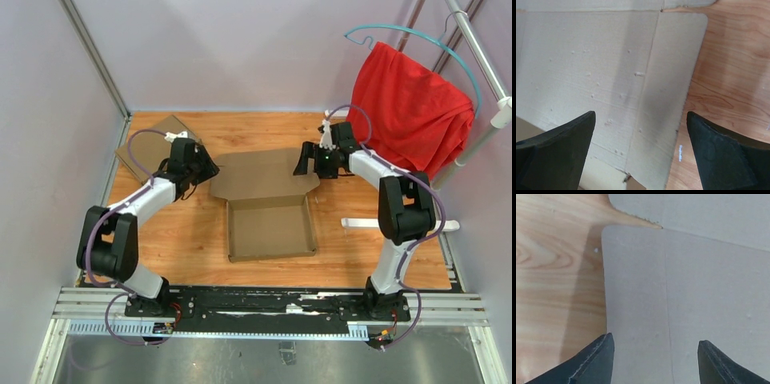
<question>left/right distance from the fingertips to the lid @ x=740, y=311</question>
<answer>Best guess: 7.7 centimetres right.</answer>
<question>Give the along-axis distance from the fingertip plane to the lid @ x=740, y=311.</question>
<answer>I'd say 8.8 centimetres.</answer>
